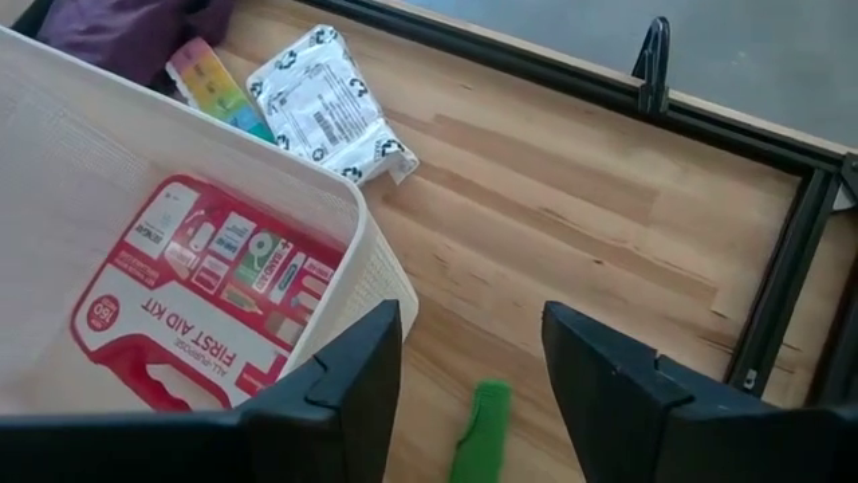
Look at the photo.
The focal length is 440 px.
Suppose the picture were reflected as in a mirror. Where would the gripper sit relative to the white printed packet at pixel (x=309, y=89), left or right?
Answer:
left
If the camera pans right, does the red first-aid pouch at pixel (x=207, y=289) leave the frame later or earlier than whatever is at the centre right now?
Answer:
earlier
